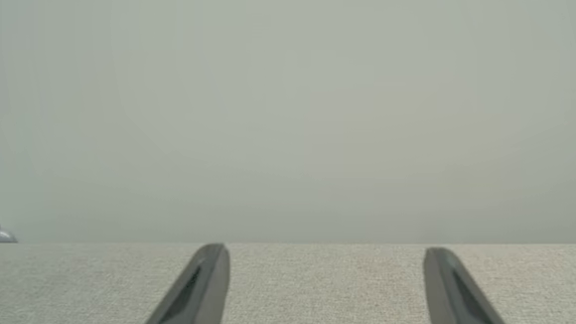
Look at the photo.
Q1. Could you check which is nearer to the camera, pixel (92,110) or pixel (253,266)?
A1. pixel (253,266)

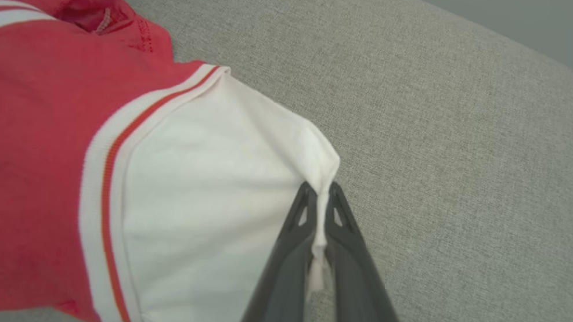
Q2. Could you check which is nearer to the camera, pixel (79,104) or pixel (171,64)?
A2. pixel (79,104)

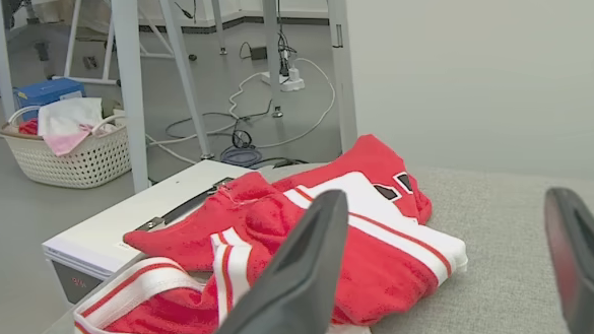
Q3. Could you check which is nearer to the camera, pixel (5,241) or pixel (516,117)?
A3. pixel (516,117)

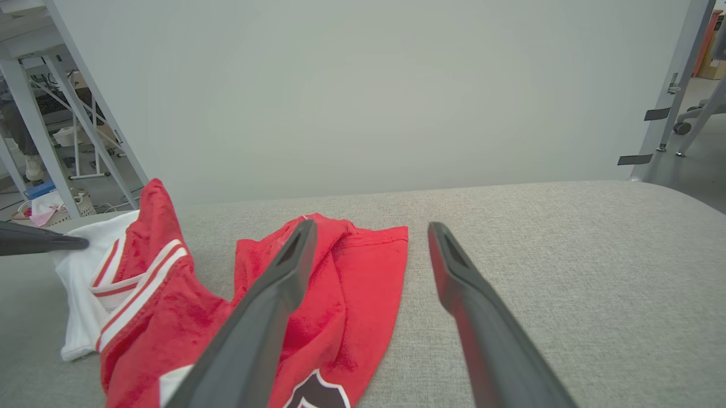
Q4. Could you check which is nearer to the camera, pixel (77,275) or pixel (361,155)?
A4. pixel (77,275)

